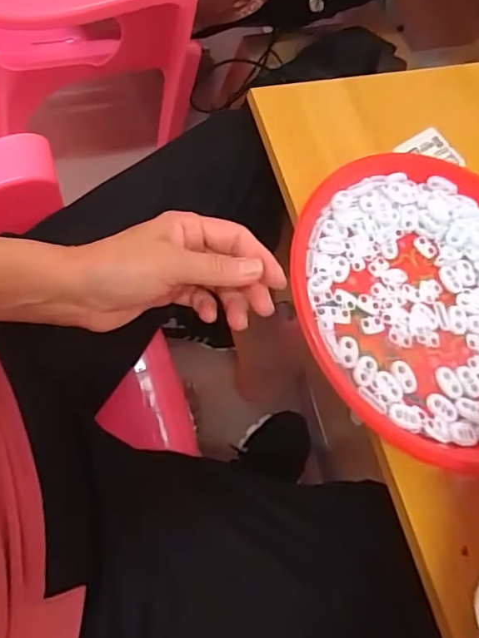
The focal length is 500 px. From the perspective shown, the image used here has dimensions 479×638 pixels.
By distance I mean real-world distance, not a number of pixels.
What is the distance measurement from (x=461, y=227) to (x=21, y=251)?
1.195ft

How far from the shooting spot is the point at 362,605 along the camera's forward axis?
47.9 cm

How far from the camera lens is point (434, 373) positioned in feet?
1.46

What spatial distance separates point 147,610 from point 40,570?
133mm

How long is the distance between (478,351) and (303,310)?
142 millimetres

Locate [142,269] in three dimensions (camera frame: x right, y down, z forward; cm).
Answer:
(-6.1, -3.4, 30.0)

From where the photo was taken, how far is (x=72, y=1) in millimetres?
429

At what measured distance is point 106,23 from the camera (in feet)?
1.96

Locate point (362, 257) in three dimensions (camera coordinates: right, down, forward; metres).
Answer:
(0.097, -0.062, 0.444)

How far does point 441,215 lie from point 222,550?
0.33 meters

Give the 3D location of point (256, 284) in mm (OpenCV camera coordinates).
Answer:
(7, -29, 336)

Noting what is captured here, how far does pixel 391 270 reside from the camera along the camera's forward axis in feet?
1.47

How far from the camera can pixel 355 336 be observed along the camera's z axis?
43.2cm

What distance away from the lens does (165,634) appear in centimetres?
45.3

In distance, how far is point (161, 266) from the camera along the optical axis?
0.30m

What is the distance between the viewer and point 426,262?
1.514 feet

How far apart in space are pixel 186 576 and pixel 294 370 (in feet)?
1.43

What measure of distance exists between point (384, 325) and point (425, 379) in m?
0.04
